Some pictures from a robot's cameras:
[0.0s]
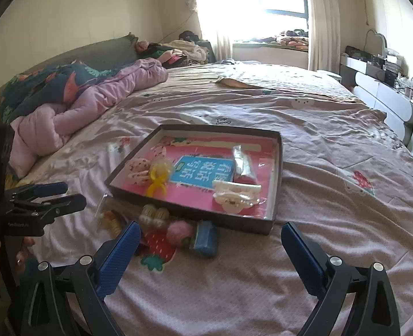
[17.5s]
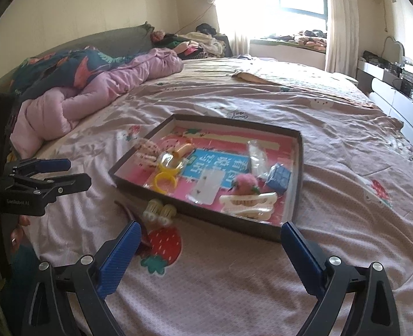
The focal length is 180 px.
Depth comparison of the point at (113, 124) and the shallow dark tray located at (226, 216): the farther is the point at (113, 124).
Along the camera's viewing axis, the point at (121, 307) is 137mm out.
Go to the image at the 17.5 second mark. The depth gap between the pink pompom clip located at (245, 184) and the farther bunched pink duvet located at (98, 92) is 456mm.
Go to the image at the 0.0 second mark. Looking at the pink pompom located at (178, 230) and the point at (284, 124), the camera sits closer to the pink pompom located at (178, 230).
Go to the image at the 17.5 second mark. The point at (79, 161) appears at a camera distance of 378mm.
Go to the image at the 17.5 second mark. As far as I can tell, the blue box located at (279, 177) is 239mm from the camera.
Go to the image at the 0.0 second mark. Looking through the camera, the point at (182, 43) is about 2028mm away.
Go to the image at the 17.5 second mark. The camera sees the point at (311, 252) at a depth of 69mm.
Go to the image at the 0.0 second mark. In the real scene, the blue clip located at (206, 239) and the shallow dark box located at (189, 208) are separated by 50mm, point to point.
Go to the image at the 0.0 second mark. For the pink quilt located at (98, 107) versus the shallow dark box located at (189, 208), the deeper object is the pink quilt.
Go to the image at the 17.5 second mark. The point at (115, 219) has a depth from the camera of 238mm.
